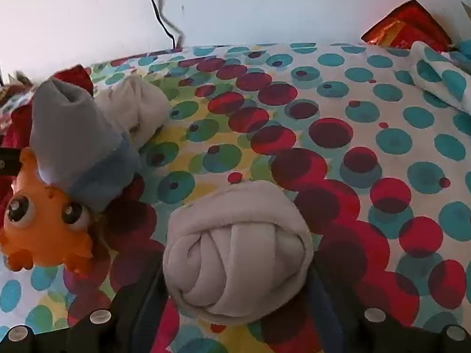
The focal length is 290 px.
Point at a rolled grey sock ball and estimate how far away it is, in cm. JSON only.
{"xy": [236, 250], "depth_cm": 9.1}
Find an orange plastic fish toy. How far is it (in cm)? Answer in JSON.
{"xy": [44, 228], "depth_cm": 12.0}
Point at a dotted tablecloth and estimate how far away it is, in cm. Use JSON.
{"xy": [402, 146], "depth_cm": 15.7}
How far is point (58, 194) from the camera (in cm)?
13.1
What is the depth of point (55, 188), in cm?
13.2
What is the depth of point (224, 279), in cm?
9.3
